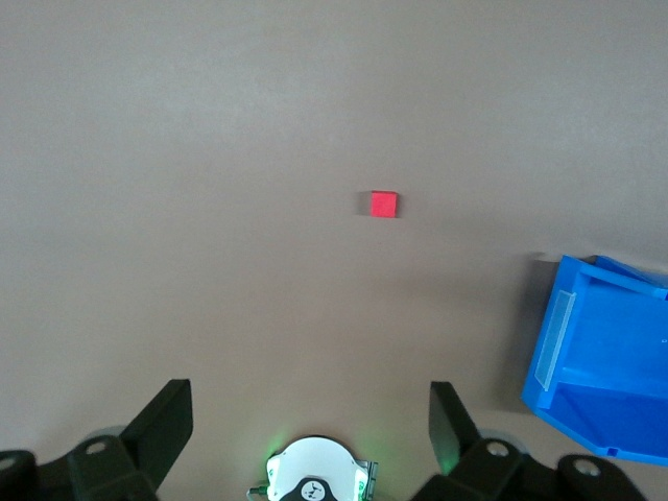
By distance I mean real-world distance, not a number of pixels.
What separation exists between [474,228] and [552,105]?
19.8 centimetres

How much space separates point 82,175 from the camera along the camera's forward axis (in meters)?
0.64

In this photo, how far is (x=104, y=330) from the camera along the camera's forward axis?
0.71 m

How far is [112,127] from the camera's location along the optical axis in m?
0.62

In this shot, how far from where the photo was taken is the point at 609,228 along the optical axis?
59.3 cm

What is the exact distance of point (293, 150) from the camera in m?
0.60

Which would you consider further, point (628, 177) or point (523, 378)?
point (523, 378)

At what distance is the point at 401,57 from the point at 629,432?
2.016 feet

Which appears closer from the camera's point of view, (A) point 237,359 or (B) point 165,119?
(B) point 165,119

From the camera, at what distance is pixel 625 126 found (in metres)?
0.56

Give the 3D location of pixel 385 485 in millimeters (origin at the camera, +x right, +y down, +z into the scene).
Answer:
(89, 427, 742)

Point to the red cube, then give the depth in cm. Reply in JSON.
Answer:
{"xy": [382, 205], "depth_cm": 60.0}

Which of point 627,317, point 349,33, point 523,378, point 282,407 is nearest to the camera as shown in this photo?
point 349,33

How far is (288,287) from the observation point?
66.0cm

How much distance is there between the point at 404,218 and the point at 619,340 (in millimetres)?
382

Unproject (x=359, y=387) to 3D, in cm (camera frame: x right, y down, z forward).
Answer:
(3.8, 22.8, 69.4)

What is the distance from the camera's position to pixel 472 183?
595 mm

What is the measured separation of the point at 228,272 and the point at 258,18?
381 mm
